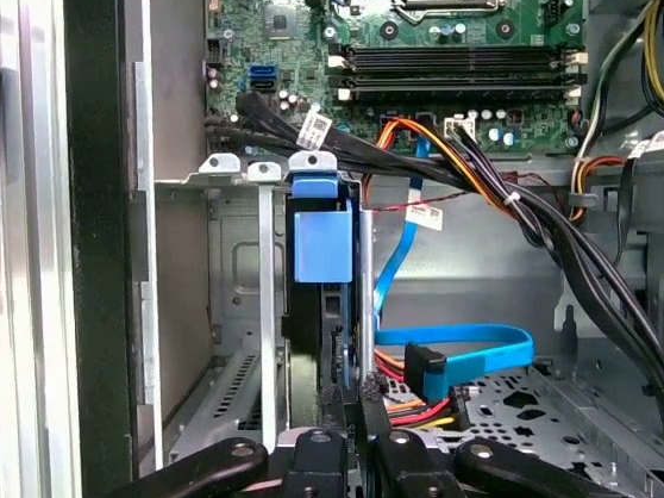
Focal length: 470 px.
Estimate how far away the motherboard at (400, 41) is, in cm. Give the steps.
Physical size ≈ 24.0 cm
Edge pixels: (207, 41), (582, 41)
Size in the image = 582 - 207 = 375 px
Depth = focal length × physical size / size in the image = 470 × 24.0 / 375 = 30.1 cm
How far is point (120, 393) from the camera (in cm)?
16.2
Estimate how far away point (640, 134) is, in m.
0.310
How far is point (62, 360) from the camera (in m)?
0.346
